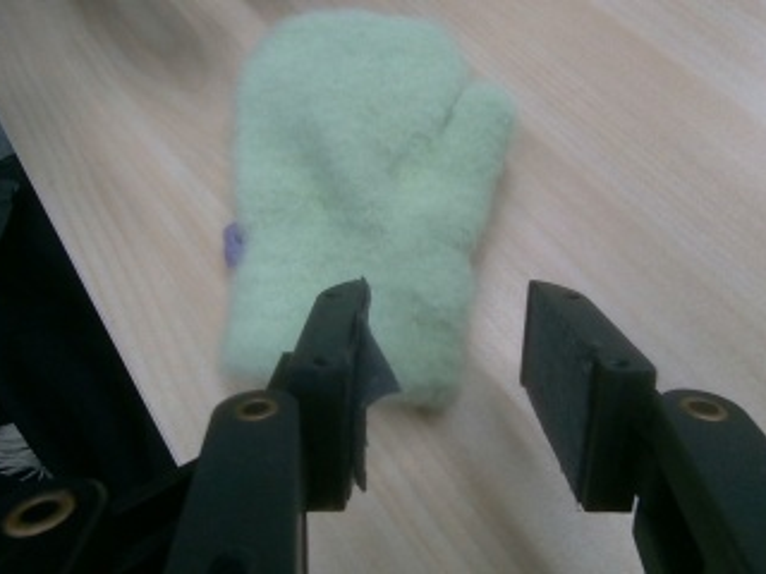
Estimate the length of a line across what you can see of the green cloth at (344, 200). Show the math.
Actual span ≈ 6.4 cm
Endpoints: (235, 186), (486, 220)
Apparent span = √((486 − 235)² + (220 − 186)²) = 253 px
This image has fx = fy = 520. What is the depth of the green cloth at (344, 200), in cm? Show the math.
Distance = focal length × actual span / apparent span = 520 × 6.4 / 253 = 13.2 cm
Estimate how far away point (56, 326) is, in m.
0.231
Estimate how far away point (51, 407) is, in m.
0.218
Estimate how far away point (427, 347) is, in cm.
10.7
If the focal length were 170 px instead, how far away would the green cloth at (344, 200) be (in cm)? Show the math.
Distance = focal length × actual span / apparent span = 170 × 6.4 / 253 = 4.3 cm
